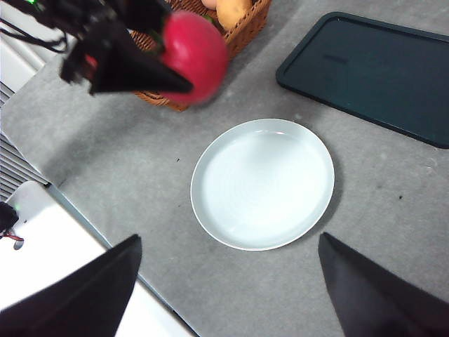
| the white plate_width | 7.2 inches |
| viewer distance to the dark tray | 17.1 inches |
